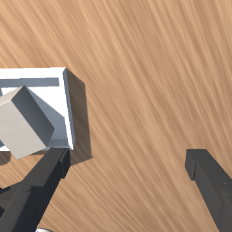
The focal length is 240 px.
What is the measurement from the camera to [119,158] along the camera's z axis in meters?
0.306

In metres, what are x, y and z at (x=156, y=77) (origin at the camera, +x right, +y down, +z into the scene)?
(0.042, -0.041, 0.255)

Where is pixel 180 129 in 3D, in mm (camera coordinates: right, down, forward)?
(77, 16, 286)

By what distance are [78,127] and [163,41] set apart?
0.438ft

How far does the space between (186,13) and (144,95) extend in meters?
0.088

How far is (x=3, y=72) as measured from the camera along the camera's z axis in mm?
240

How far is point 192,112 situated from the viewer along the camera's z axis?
0.905 ft

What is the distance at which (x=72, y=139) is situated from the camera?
27.5cm

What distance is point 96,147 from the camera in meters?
0.298

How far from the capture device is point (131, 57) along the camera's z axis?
24.5 centimetres

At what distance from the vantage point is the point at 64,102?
0.815ft

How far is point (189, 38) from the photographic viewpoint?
9.33 inches

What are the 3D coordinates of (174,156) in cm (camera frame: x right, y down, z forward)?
(7.6, 5.1, 30.5)

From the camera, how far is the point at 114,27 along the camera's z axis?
9.13 inches
